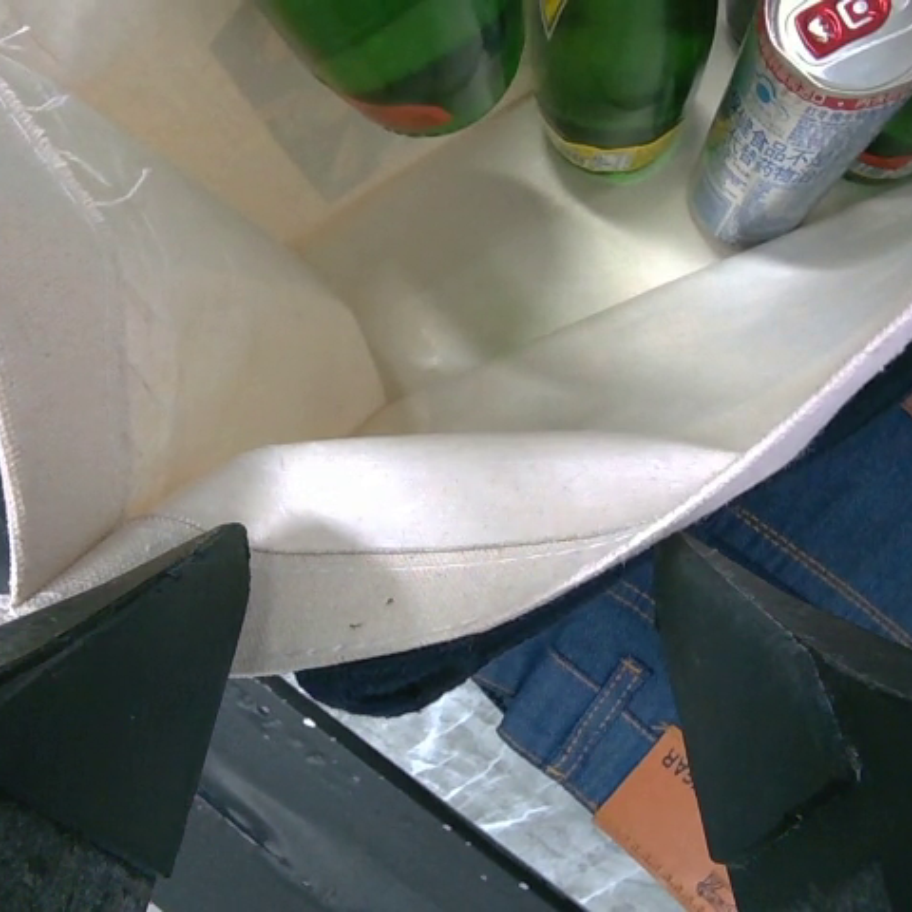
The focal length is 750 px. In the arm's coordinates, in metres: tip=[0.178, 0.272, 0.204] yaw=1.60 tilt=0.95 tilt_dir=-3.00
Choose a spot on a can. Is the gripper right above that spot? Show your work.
Can: pixel (827, 67)
Where the gripper would land: (444, 545)
Error right in the picture ≈ 0.095 m
Error up in the picture ≈ 0.129 m
Picture right, in the arm's axes = (cos(yaw), sin(yaw)) = (cos(1.60), sin(1.60)) = (-0.029, 1.000)
Picture up, in the arm's axes = (-sin(yaw), cos(yaw)) = (-1.000, -0.029)
Move = error right * picture right + error up * picture up = 0.095 * (-0.029, 1.000) + 0.129 * (-1.000, -0.029) = (-0.132, 0.091) m
Goal = tip + move = (0.178, 0.272) + (-0.132, 0.091) = (0.046, 0.363) m
Length of the move = sqrt((-0.132)^2 + 0.091^2) = 0.160 m
Lined up (within 0.02 m)? 0.160 >= 0.02, so no
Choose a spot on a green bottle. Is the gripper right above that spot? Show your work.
Green bottle: pixel (422, 95)
Where the gripper would land: (444, 545)
Error right in the picture ≈ -0.017 m
Error up in the picture ≈ 0.123 m
Picture right, in the arm's axes = (cos(yaw), sin(yaw)) = (cos(1.60), sin(1.60)) = (-0.029, 1.000)
Picture up, in the arm's axes = (-sin(yaw), cos(yaw)) = (-1.000, -0.029)
Move = error right * picture right + error up * picture up = -0.017 * (-0.029, 1.000) + 0.123 * (-1.000, -0.029) = (-0.123, -0.021) m
Goal = tip + move = (0.178, 0.272) + (-0.123, -0.021) = (0.055, 0.251) m
Length of the move = sqrt((-0.123)^2 + (-0.021)^2) = 0.125 m
Lined up (within 0.02 m)? 0.125 >= 0.02, so no
